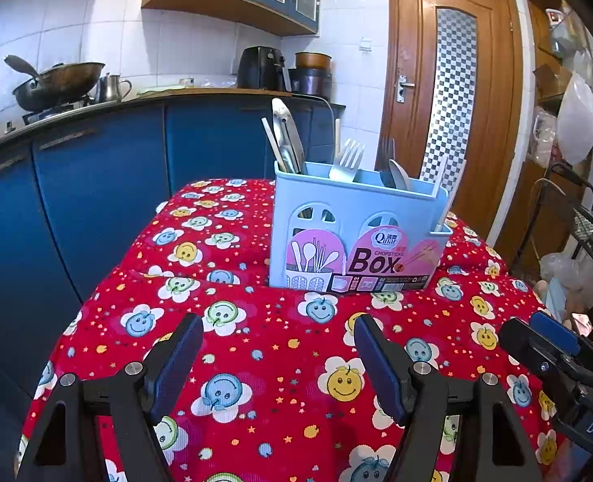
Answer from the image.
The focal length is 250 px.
[request] Which lies at the greater depth: the spot at [360, 113] or the spot at [224, 131]?
[reply] The spot at [360, 113] is more distant.
[request] Which lies at the greater depth: the spot at [469, 322] or the spot at [307, 420]?
[reply] The spot at [469, 322] is more distant.
[request] Which lies at the greater depth: the spot at [291, 408] or the spot at [306, 293]?
[reply] The spot at [306, 293] is more distant.
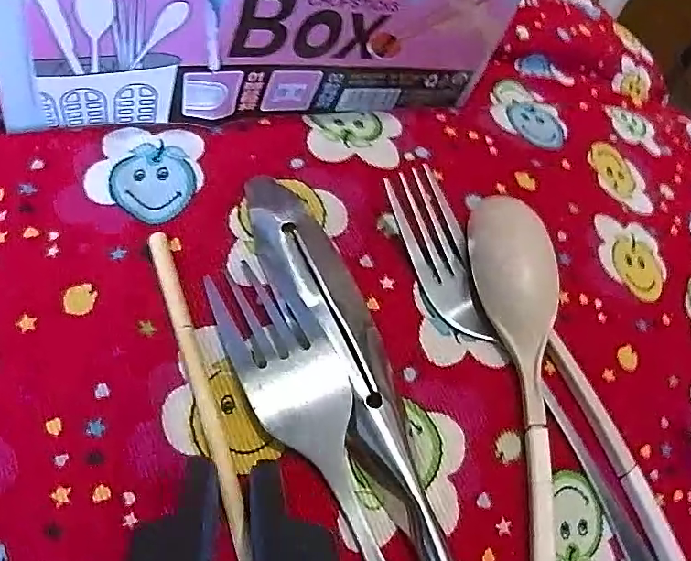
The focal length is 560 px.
[request] Which lies at the greater depth: the spot at [473, 221] or the spot at [256, 266]?
[reply] The spot at [473, 221] is more distant.
[request] Which lies at the greater depth: the spot at [530, 296] or the spot at [110, 367]?
[reply] The spot at [530, 296] is more distant.
[request] Which lies at the greater depth: the spot at [197, 548] or the spot at [52, 40]?
[reply] The spot at [52, 40] is more distant.
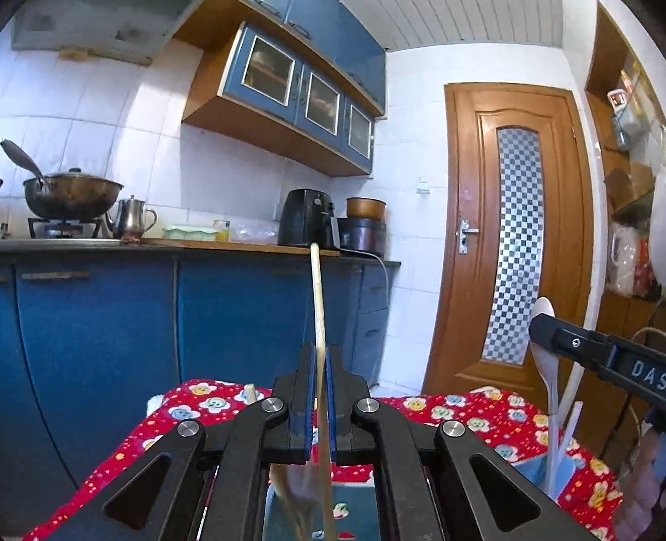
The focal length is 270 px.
[request] Which lies at the greater depth: the spot at [165, 338] or the spot at [224, 405]?
[reply] The spot at [165, 338] is more distant.
[request] Which lies at the greater depth: the spot at [96, 327] or the spot at [326, 304]?
[reply] The spot at [326, 304] is more distant.
[request] Which lies at the greater depth: the spot at [468, 70] or the spot at [199, 178]?
[reply] The spot at [468, 70] is more distant.
